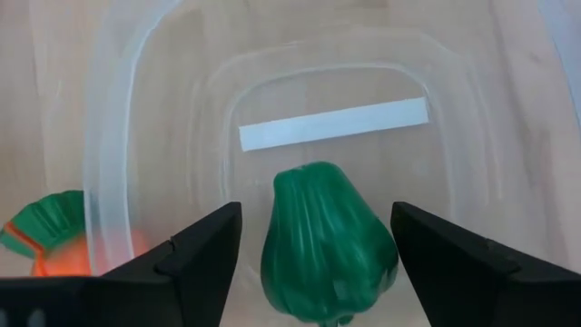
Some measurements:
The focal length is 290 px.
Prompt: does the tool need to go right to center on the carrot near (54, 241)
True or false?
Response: false

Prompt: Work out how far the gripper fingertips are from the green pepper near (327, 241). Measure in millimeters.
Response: 18 mm

